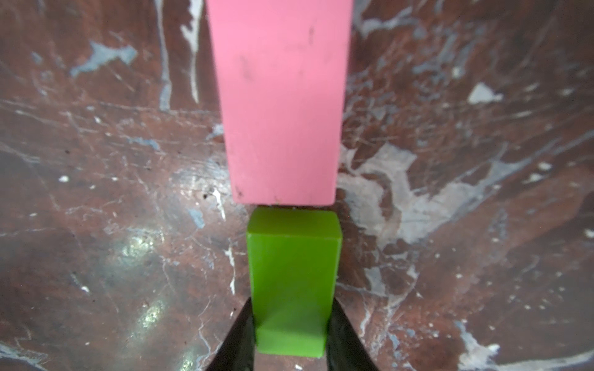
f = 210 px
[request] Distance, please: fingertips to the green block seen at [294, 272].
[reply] 3.4 cm
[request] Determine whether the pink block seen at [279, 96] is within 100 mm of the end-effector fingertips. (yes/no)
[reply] yes
